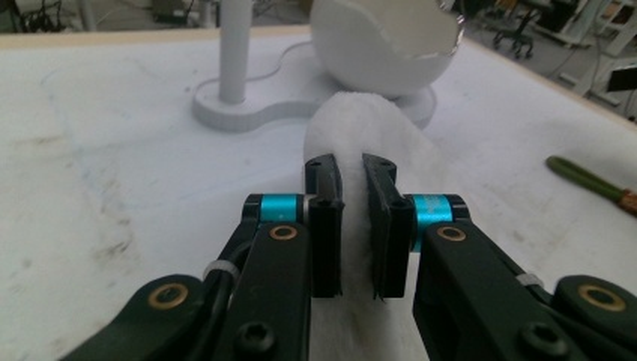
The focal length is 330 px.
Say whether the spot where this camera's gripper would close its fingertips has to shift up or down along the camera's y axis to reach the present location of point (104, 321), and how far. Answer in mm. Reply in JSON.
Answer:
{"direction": "down", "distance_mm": 52}

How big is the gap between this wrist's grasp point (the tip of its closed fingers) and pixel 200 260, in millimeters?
93

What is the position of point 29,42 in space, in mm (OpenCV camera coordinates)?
(-246, -117, 275)

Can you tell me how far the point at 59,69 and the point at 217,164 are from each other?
16.2cm

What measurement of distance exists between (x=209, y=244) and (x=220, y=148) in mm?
82

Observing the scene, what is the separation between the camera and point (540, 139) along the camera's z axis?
1.190ft

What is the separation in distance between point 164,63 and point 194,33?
0.083 m

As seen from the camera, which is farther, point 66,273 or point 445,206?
point 66,273

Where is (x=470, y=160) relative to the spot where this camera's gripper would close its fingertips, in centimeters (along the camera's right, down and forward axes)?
(12.9, -2.6, 18.2)

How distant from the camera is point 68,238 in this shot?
0.159 metres

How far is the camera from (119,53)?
0.295m

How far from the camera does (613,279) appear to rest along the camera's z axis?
0.736 feet

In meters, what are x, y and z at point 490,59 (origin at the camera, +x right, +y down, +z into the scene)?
(0.291, -0.205, 0.549)

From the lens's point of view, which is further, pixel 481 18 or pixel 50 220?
pixel 481 18

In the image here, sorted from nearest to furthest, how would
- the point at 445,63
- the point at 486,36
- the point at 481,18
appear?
the point at 445,63 → the point at 486,36 → the point at 481,18

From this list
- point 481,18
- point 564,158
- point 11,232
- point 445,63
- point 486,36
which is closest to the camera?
point 11,232

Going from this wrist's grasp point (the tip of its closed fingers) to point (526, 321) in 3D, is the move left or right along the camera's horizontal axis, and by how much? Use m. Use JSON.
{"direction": "right", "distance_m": 0.023}

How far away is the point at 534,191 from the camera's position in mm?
282

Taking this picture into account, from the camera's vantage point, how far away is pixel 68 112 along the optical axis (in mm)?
224

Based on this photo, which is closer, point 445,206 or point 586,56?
point 445,206

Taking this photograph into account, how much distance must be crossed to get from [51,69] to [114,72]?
4.3 centimetres

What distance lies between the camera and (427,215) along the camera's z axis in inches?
3.46

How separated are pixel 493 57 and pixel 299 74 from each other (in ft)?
1.389

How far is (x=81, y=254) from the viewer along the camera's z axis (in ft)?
0.505

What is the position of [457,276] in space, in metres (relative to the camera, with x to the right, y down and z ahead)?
(0.026, 0.018, 0.061)

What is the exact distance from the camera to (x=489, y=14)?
346.5cm

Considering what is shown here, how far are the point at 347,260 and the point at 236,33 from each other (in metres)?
0.186
